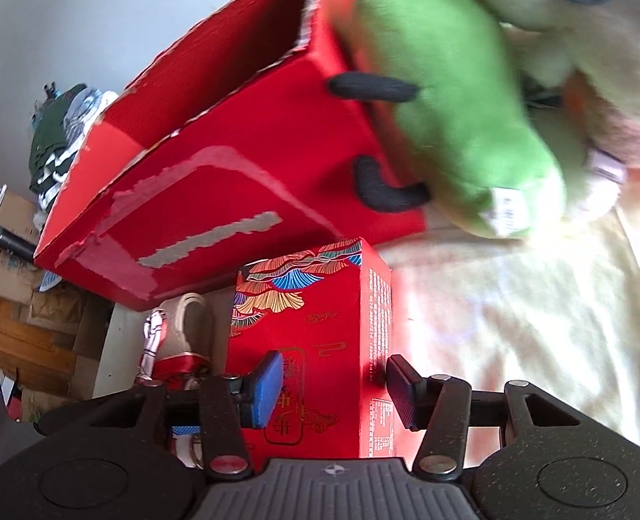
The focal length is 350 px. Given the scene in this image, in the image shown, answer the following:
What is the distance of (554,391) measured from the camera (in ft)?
0.430

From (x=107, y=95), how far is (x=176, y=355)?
798 millimetres

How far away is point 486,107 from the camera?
113mm

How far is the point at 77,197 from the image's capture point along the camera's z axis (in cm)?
29.3

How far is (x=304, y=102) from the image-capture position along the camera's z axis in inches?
5.03

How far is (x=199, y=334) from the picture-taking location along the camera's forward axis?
9.83 inches

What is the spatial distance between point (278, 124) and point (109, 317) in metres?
1.432

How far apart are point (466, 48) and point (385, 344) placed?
13.6 cm

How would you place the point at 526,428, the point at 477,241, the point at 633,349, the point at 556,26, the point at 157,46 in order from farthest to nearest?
the point at 157,46, the point at 477,241, the point at 633,349, the point at 556,26, the point at 526,428

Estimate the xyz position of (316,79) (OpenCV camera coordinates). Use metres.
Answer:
(-0.002, -0.066, 0.119)

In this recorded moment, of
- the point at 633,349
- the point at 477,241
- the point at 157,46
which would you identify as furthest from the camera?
the point at 157,46

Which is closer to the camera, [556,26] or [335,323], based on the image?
[556,26]

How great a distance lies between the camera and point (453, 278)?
183mm

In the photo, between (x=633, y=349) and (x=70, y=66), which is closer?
(x=633, y=349)

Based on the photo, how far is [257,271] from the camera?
0.189 m

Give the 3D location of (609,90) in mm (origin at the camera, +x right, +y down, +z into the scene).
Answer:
(101, -62, 83)

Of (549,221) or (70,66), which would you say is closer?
(549,221)

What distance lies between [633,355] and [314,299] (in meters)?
0.160

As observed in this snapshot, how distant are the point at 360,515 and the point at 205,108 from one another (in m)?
0.375

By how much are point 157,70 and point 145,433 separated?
341 mm

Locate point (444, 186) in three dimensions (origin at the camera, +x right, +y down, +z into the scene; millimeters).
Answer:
(48, -29, 132)

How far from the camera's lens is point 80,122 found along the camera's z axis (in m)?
0.627

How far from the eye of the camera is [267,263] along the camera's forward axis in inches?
7.39
